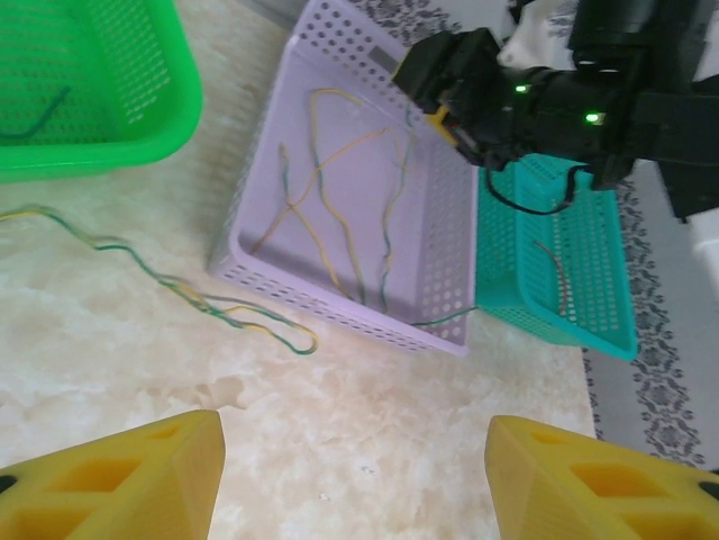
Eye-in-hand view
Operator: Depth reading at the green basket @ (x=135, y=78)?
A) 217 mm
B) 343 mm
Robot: B) 343 mm
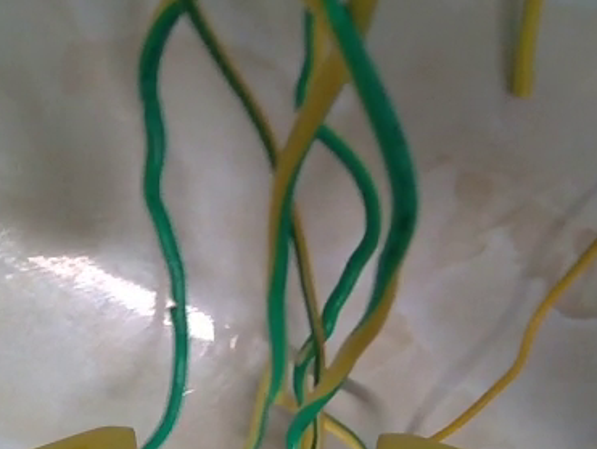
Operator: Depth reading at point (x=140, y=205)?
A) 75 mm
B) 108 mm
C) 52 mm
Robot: B) 108 mm
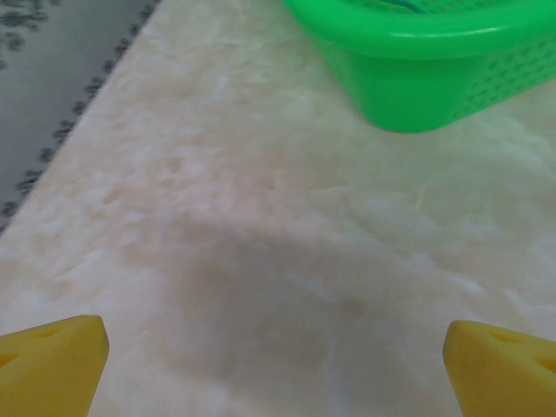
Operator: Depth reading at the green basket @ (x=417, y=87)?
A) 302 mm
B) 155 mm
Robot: B) 155 mm
